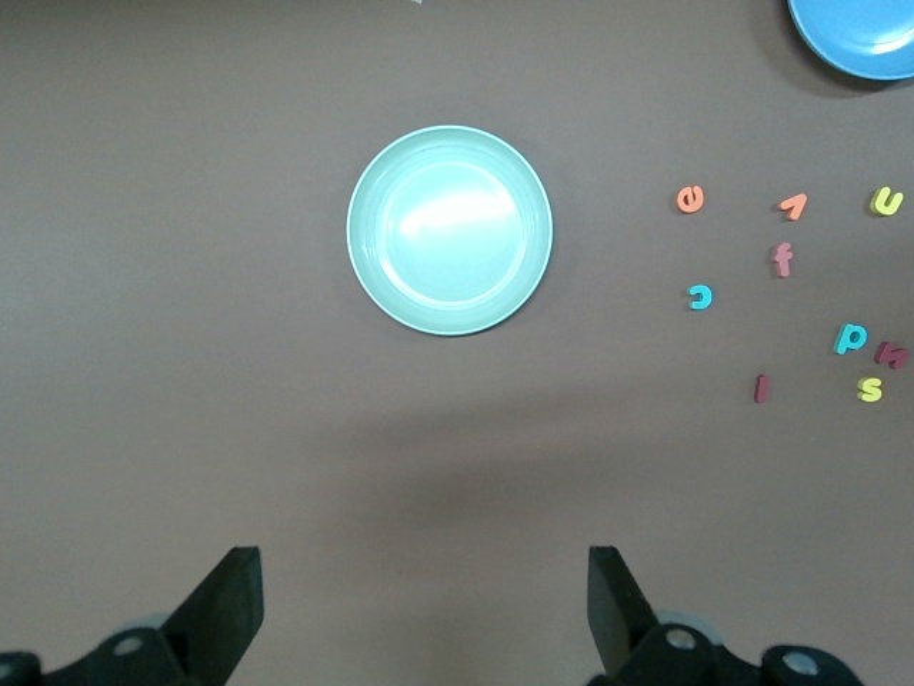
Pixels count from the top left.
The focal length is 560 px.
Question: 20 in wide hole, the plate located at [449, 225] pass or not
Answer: yep

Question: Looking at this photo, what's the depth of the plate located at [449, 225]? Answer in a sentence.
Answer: The estimated depth of the plate located at [449, 225] from the camera is 54.7 cm.

